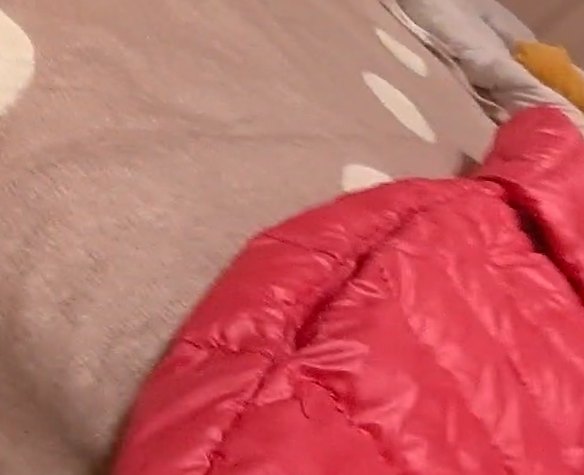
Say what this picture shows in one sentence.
A shiny red quilted jacket or similar padded item lies on a soft beige-brown fabric with cream-coloured spots.
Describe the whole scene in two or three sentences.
A shiny, padded red item that looks like a quilted jacket fills the lower right of the view. It rests on a fuzzy beige-brown cover with cream oval spots. Some pale grey fabric and a mustard-yellow item are visible in the upper right corner.
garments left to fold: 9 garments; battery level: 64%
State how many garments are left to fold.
There are 9 garments left to fold.
I need to know: is the bed near <13, 251> nearer the camera than the surface at <363, 22> is? Return a boolean.
True
